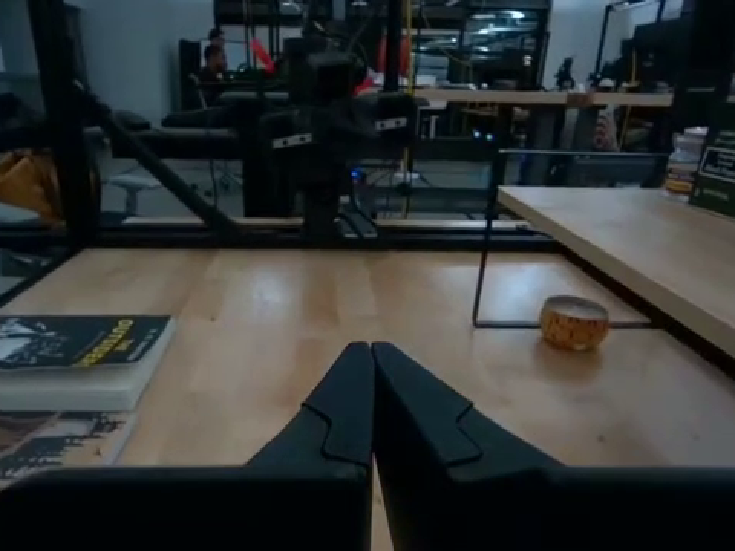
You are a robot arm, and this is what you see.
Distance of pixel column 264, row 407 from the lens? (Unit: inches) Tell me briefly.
15.1 inches from the camera.
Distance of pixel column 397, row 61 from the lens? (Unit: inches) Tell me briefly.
60.2 inches from the camera.
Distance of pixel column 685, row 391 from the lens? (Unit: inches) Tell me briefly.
17.6 inches from the camera.
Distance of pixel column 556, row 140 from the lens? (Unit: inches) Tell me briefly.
107.2 inches from the camera.
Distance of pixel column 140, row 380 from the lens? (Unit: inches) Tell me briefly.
15.2 inches from the camera.
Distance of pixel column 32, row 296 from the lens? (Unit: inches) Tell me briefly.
21.8 inches from the camera.
